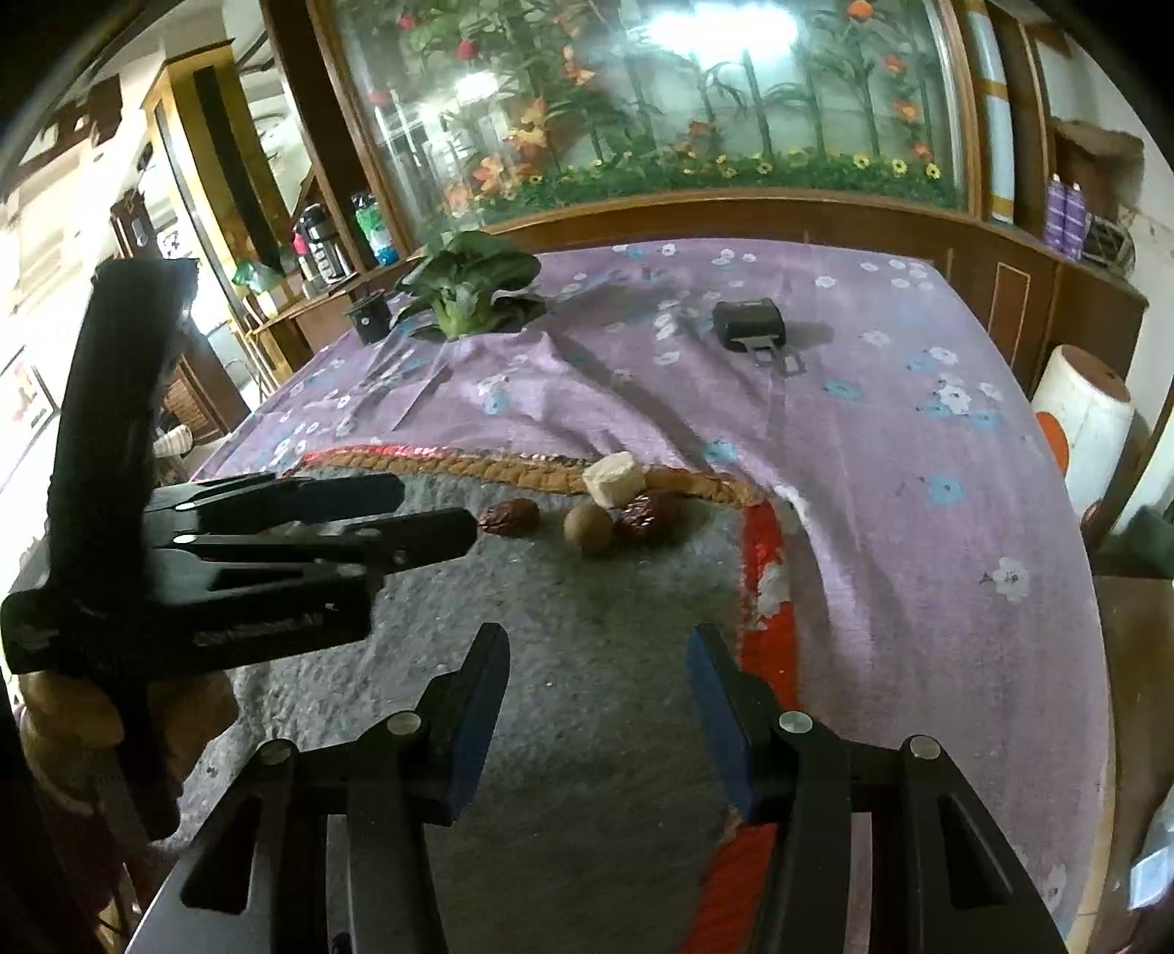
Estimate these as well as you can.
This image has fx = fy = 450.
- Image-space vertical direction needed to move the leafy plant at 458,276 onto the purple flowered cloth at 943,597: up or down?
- Down
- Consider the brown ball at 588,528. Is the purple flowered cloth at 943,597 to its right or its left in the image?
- Right
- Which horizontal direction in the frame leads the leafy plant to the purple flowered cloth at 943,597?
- Right
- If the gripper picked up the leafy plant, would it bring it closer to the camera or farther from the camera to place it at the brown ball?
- Closer
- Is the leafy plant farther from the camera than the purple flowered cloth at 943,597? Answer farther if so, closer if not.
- Farther
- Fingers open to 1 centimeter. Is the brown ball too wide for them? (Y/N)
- Y
